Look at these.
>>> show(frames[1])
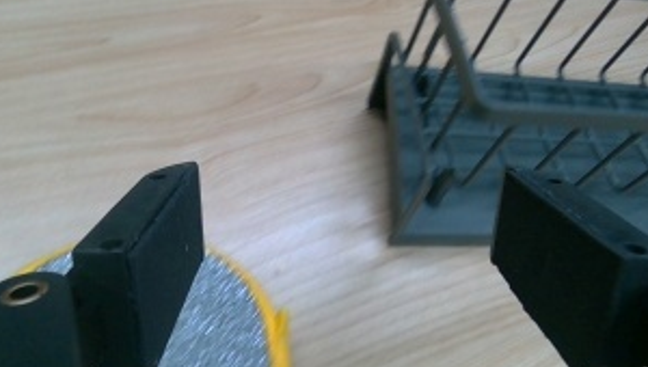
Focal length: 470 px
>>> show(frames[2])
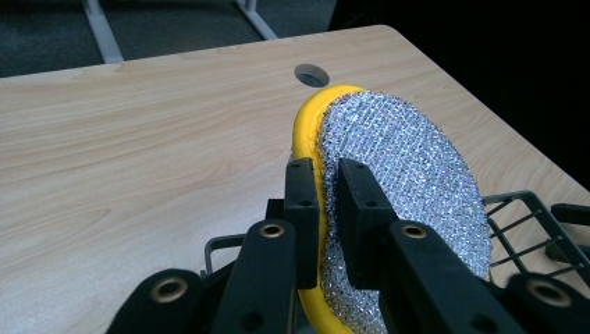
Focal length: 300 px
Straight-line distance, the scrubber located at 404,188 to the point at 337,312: 5.0cm.
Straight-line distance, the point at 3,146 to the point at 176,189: 14.0cm.
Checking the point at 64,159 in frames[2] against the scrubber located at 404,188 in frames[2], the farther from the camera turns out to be the point at 64,159 in frames[2].
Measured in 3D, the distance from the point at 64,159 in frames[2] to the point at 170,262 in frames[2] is 12.9cm.
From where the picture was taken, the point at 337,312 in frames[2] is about 9.0cm away.
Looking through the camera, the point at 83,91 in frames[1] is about 25.3cm away.
